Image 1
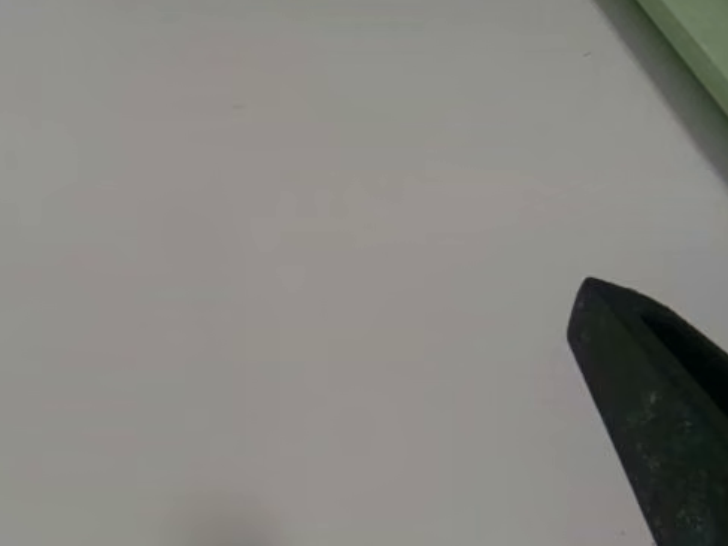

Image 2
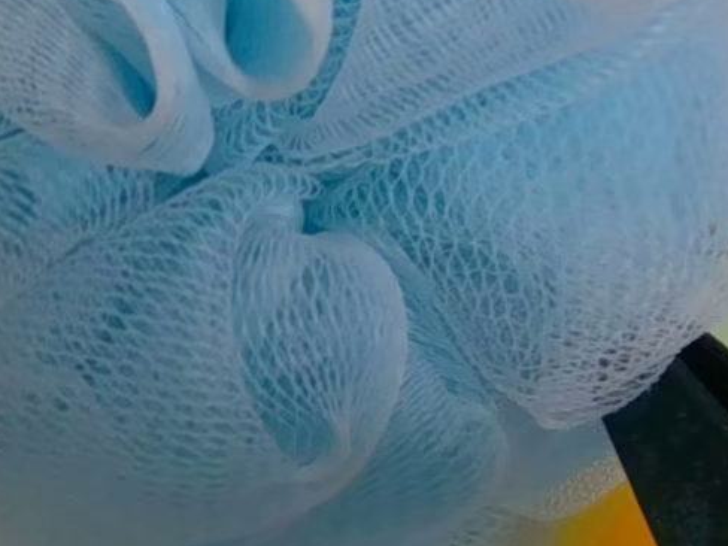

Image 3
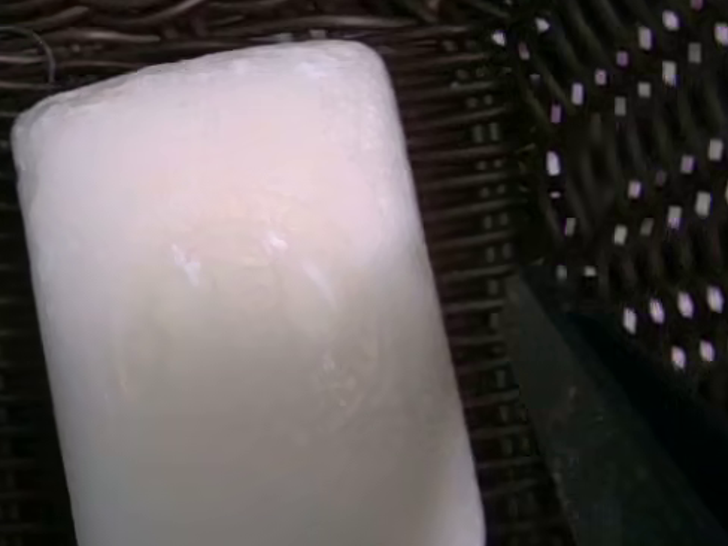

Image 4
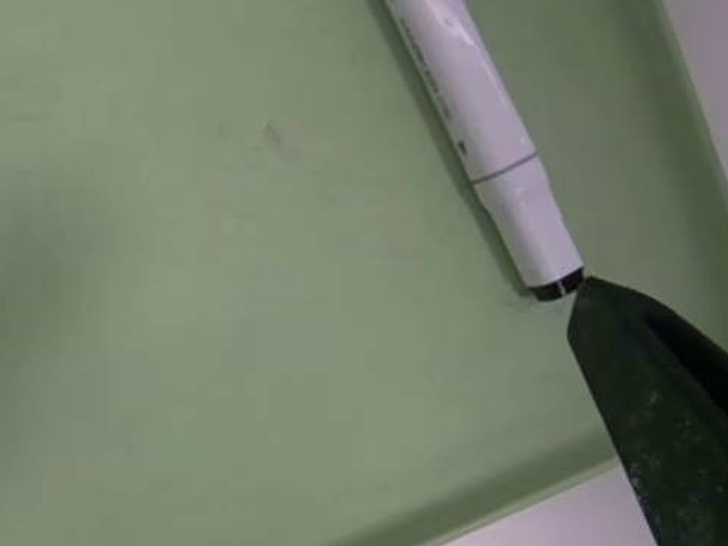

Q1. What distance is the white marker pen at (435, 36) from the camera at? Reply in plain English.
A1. Its depth is about 25.8 centimeters.

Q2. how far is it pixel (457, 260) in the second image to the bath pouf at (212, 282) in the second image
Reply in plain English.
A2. My estimate is 2.3 centimeters.

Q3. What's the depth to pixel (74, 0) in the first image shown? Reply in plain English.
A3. Close to 35.6 centimeters.

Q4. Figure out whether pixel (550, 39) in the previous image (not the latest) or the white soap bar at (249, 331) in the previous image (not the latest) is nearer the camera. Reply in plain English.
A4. the white soap bar at (249, 331) in the previous image (not the latest)

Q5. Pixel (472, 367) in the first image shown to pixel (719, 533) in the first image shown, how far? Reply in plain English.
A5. Straight line: 13.6 centimeters.

